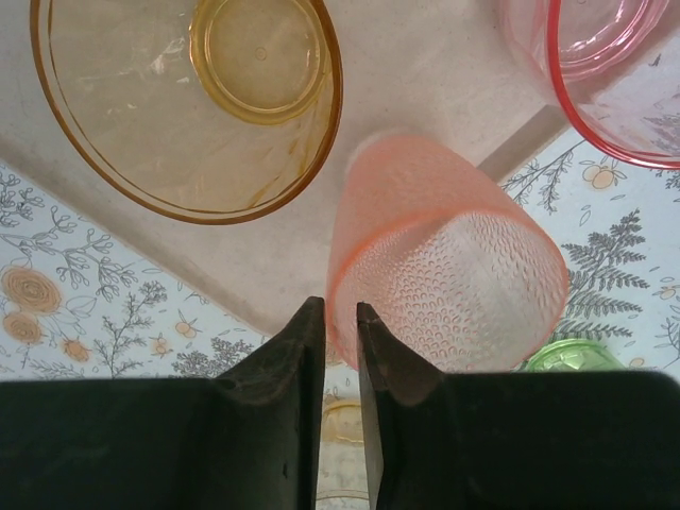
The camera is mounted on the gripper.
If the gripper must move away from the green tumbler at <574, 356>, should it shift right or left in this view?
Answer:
Left.
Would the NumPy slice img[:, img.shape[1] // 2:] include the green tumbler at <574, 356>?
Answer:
Yes.
